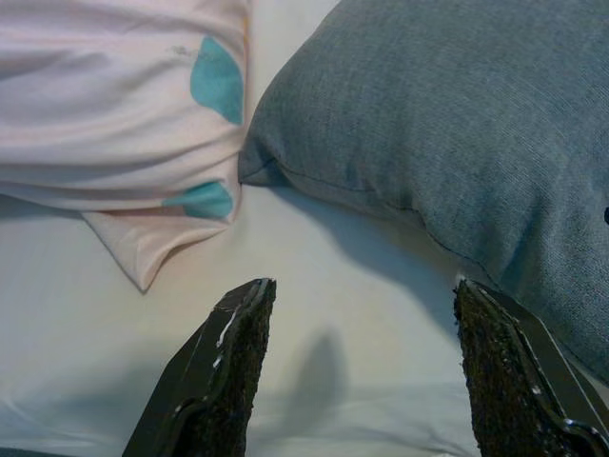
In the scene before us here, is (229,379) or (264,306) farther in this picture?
(264,306)

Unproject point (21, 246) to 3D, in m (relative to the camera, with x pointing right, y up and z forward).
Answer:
(-0.194, -0.011, 0.263)

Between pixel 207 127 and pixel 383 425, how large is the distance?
19.4 cm

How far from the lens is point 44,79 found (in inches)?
7.79

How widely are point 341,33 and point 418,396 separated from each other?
0.185 metres

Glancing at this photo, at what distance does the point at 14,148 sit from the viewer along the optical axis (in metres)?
0.206

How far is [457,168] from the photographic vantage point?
0.154m

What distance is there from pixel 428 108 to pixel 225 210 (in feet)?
0.457

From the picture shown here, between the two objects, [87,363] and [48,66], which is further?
[87,363]

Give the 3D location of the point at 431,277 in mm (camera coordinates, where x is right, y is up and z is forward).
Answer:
(67, -26, 213)

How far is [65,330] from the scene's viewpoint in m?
0.237

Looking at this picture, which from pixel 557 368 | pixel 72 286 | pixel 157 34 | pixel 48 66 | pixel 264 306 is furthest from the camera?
pixel 72 286

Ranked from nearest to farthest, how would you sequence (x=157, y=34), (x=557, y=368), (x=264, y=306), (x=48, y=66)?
(x=557, y=368) < (x=264, y=306) < (x=48, y=66) < (x=157, y=34)

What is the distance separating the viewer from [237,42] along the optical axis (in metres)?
0.265

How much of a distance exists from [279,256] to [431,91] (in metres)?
0.125

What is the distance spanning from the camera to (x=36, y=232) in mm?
265

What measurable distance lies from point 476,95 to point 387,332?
0.124m

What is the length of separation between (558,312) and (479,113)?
0.079m

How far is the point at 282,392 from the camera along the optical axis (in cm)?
20.8

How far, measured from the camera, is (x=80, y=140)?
0.685 feet

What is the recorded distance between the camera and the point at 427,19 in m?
0.166

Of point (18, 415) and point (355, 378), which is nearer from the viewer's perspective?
point (355, 378)

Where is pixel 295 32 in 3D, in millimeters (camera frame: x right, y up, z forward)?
(-10, 159, 314)
